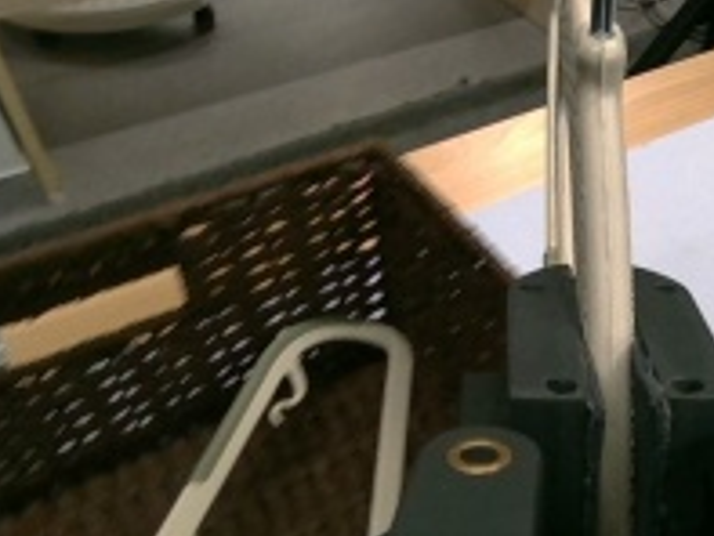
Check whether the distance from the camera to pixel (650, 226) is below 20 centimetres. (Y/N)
N
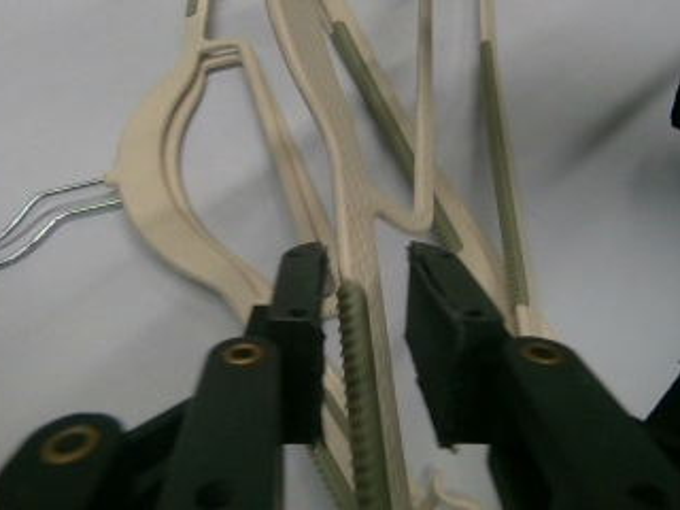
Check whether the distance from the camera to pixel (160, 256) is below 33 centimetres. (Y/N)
Y
